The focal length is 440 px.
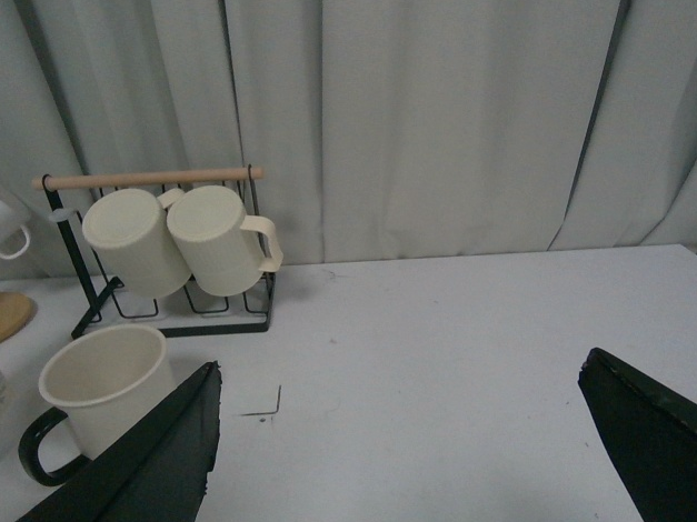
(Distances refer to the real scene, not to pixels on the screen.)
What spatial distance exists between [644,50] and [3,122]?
705mm

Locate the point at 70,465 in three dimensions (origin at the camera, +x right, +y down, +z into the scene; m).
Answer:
(-0.217, 0.160, 0.340)

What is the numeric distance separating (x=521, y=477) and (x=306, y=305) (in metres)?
0.303

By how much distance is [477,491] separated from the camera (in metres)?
0.338

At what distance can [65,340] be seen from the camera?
1.652ft

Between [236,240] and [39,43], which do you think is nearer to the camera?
[236,240]

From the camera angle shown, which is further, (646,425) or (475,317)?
(475,317)

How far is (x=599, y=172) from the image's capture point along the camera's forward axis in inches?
22.63

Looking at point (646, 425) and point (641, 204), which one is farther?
point (641, 204)

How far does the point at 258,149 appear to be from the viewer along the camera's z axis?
516 millimetres

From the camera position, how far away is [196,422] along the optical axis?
0.275ft

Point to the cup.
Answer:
(103, 389)

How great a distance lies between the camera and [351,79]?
1.566 ft

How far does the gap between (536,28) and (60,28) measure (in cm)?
49.3

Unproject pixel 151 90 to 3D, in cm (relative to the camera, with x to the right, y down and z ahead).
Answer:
(-21.4, -18.6, 48.0)

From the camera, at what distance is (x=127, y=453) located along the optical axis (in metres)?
0.070

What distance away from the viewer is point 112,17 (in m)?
0.437

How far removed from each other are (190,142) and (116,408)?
0.996 ft
